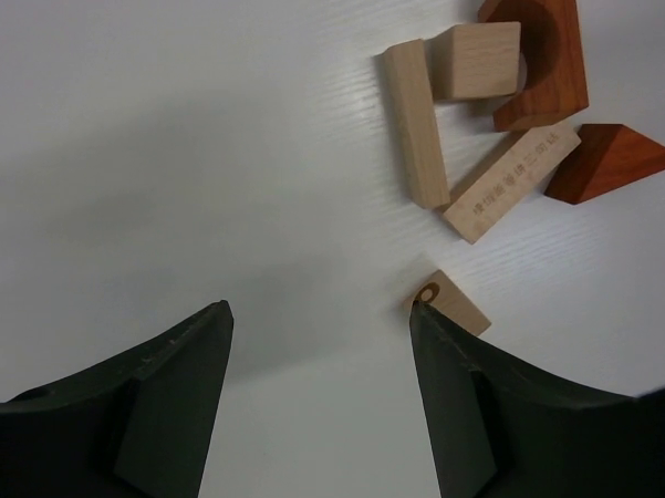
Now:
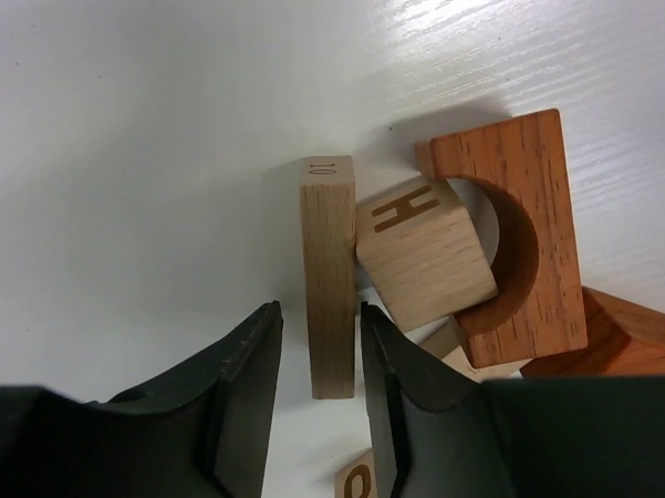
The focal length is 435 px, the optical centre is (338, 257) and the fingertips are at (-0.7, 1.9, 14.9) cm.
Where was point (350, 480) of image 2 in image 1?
[420, 294]
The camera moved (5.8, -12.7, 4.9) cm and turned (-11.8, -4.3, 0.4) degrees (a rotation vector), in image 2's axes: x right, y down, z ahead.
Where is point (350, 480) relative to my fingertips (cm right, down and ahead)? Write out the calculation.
Same point in image 1: (420, 294)
Lens distortion: small
Corrected for the turn = (420, 294) rotated by (11.8, 4.3, -0.4) degrees = (455, 203)
Disparity in y = 203 - 480 = -277 px
Pixels from centre = 203 - 257 = -54 px
Depth = (focal length * move down - pixels from centre * move ahead) / disparity = (435 * (-12.7) - (-54) * 4.9) / (-277) = (-5524.5 - (-264.6)) / (-277) = -5259.9 / (-277) = 19.0 cm
Right of the camera: about 0.5 cm
Down from the camera: about 9.9 cm
From the fingertips = (right, down, depth) - fingertips = (0.5, 9.9, 19.0) - (-0.7, 1.9, 14.9) = (1.2, 8.0, 4.1) cm
Between the fingers? no
